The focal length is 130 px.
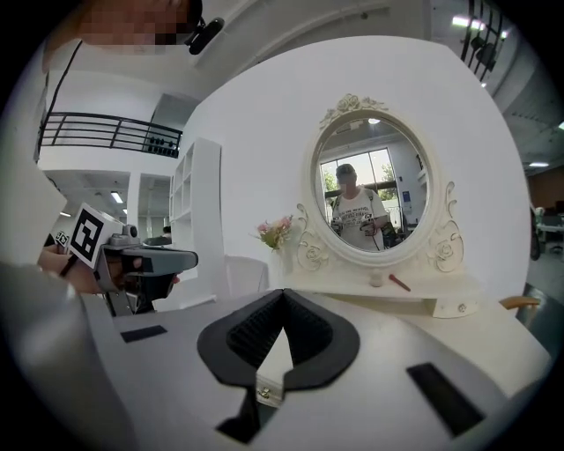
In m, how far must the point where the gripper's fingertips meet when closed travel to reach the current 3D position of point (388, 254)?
0.48

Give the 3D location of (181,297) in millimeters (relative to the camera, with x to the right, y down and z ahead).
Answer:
(-762, 549, 778)

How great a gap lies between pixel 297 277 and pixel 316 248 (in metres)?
0.18

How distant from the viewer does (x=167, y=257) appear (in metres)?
0.14

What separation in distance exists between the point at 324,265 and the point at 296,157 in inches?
20.55

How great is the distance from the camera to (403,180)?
0.38 meters

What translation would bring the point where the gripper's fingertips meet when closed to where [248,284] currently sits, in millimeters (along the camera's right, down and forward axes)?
(-230, 372, 759)

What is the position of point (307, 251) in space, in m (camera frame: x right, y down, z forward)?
(0.110, 0.121, 0.573)

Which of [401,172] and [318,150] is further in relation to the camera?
[318,150]

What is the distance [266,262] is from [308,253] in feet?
0.98

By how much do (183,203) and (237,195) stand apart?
0.61m

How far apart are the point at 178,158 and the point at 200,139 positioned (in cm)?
261.7

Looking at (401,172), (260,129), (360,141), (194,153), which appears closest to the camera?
(401,172)

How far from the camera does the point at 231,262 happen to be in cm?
100.5

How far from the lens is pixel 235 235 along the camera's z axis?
962 mm

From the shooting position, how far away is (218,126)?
4.004 ft

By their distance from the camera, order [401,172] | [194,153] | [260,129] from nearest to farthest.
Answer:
[401,172]
[260,129]
[194,153]

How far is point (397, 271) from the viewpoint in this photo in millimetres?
371

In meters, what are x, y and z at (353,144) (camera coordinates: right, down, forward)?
(0.301, -0.341, 0.478)

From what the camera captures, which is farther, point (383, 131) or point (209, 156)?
point (209, 156)

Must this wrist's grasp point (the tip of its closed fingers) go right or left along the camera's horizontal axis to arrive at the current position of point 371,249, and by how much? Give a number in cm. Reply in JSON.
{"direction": "right", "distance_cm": 34.5}

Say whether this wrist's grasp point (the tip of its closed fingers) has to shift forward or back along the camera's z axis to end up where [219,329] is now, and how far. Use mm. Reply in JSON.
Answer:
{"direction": "back", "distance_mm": 53}

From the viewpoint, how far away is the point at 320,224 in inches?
21.14

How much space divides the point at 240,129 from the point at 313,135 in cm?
73.1

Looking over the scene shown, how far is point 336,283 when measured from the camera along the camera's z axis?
0.47m

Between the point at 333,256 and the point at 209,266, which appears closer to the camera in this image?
the point at 333,256

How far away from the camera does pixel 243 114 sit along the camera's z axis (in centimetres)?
91.5
